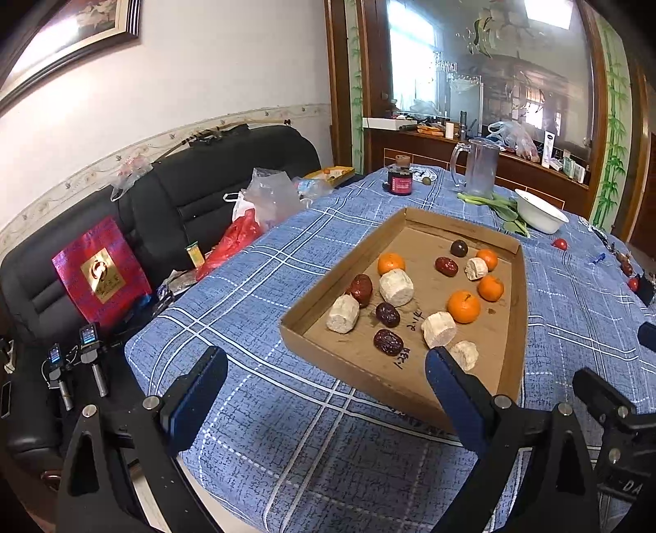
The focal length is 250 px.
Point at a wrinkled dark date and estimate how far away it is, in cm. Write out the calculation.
Pixel: (386, 341)
Edge pixels: (375, 334), (401, 350)
Apparent size = sqrt((401 - 375)^2 + (350 - 334)^2) = 31 px
Actual size: about 2.7 cm
Depth = focal length * actual size / apparent size = 250 * 2.7 / 31 = 21.8 cm
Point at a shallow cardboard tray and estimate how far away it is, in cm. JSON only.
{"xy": [422, 235], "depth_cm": 38.8}
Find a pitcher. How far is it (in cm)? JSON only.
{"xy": [484, 152], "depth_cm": 44.4}
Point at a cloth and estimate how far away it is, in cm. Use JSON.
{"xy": [294, 450], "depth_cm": 14.7}
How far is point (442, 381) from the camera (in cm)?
8.4
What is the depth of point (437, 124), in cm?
103.2
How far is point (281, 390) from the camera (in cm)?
19.2
